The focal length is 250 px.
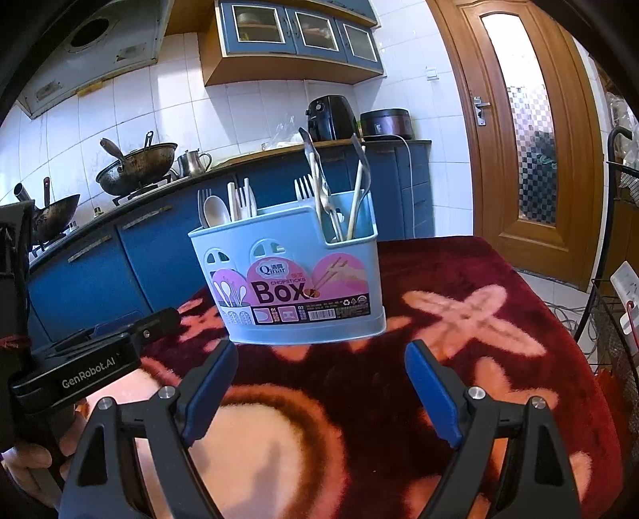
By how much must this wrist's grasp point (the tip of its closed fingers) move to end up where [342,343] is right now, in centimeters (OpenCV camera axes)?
(2.0, 2.9, 10.8)

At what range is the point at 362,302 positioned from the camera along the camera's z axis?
0.232 metres

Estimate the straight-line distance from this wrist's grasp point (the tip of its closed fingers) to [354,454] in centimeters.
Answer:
8.3

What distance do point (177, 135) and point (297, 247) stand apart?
1.133 meters

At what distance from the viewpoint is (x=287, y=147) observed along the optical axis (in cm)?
72.8

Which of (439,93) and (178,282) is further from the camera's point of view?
(439,93)

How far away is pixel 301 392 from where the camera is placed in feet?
0.618

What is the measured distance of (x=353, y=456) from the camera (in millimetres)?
128

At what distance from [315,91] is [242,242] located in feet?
5.110

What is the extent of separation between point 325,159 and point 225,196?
41.1cm

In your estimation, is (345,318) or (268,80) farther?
(268,80)

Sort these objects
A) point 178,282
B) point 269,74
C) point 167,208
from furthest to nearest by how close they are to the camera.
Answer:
point 269,74 → point 178,282 → point 167,208

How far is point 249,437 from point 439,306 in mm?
234

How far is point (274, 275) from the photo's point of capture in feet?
0.734

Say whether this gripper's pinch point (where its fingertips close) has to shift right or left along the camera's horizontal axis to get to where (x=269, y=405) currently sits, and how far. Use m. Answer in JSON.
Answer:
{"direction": "left", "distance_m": 0.043}

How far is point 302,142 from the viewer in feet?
3.288

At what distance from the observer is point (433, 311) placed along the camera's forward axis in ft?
0.817

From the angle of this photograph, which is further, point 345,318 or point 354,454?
point 345,318

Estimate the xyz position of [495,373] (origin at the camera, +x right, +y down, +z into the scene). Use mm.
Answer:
(142, 79, 151)

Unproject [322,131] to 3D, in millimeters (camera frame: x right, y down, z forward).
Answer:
(8, -727, 1074)

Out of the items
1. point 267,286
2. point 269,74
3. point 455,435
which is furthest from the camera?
point 269,74

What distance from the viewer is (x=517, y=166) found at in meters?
0.917

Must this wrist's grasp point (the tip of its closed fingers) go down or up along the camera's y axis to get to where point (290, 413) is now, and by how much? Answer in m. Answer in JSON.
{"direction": "down", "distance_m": 0.071}

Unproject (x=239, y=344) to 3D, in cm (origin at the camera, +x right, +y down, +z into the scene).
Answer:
(-9.6, 7.9, 27.1)

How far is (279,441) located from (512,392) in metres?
0.180

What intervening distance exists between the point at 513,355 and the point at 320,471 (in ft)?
0.597

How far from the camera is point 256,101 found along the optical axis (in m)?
1.059
